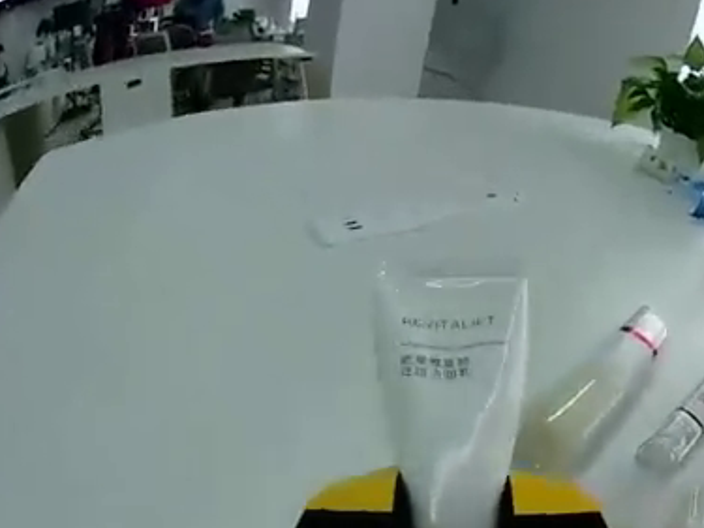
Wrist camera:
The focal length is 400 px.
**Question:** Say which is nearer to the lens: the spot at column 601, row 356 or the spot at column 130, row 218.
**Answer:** The spot at column 601, row 356

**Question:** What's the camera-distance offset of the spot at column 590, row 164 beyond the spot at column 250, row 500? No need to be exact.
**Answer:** ~0.51 metres

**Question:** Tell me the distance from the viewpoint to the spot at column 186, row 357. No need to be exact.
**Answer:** ~0.25 metres

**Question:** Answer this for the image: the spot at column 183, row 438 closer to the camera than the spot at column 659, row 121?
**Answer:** Yes

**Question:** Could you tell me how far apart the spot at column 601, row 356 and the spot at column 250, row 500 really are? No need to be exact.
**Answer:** ~0.24 metres

